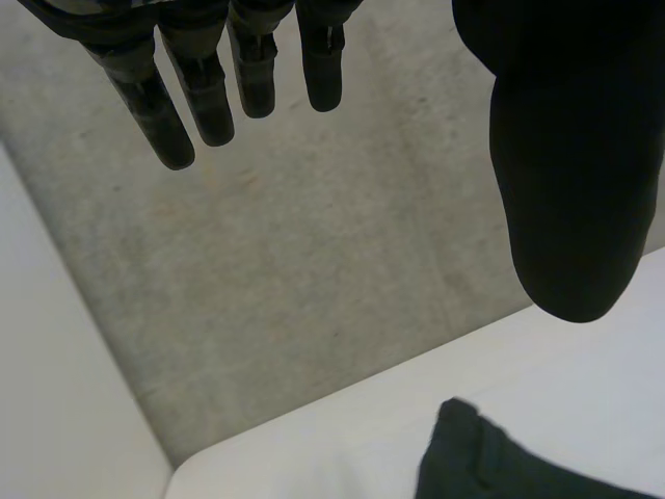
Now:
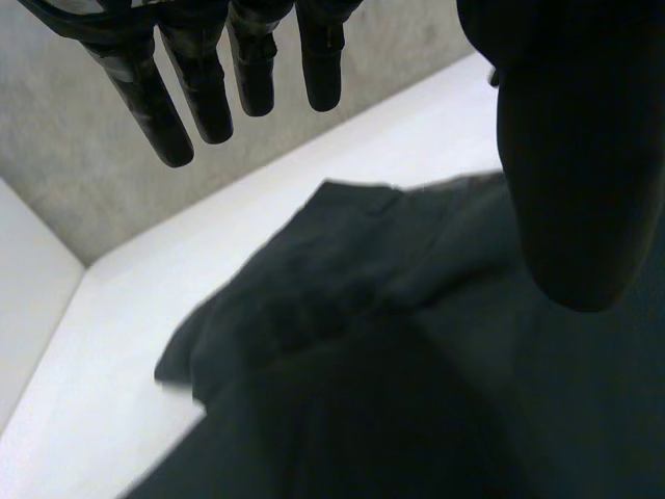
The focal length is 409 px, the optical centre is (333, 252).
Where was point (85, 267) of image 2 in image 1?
[173, 469]
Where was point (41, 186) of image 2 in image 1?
[152, 381]
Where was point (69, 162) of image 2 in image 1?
[183, 361]
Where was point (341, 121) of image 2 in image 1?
[450, 338]
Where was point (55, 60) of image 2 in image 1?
[195, 273]
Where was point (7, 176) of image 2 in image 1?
[126, 370]
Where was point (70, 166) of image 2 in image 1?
[183, 365]
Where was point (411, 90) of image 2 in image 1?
[529, 315]
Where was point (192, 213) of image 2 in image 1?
[291, 426]
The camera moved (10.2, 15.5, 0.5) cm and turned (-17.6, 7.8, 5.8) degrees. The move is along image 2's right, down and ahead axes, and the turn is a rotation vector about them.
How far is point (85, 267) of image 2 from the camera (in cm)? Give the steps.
Same point in image 1: (173, 469)
Lens distortion: small
Without the rotation = (173, 469) rotated by (17.6, -7.8, -5.8) degrees = (143, 351)
Parallax in y = 351 - 267 = 84 px
Pixels from centre = 351 - 252 = 99 px
Depth = (focal length * move down - pixels from centre * move ahead) / parallax = (409 * 15.5 - 99 * 0.5) / 84 = (6339.5 - 49.5) / 84 = 6290 / 84 = 74.9 cm
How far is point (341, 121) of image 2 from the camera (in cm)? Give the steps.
Same point in image 1: (450, 338)
Lens distortion: small
Without the rotation = (450, 338) rotated by (17.6, -7.8, -5.8) degrees = (392, 201)
Parallax in y = 201 - 121 = 80 px
Pixels from centre = 201 - 252 = -51 px
Depth = (focal length * move down - pixels from centre * move ahead) / parallax = (409 * 15.5 - (-51) * 0.5) / 80 = (6339.5 - (-25.5)) / 80 = 6365 / 80 = 79.6 cm
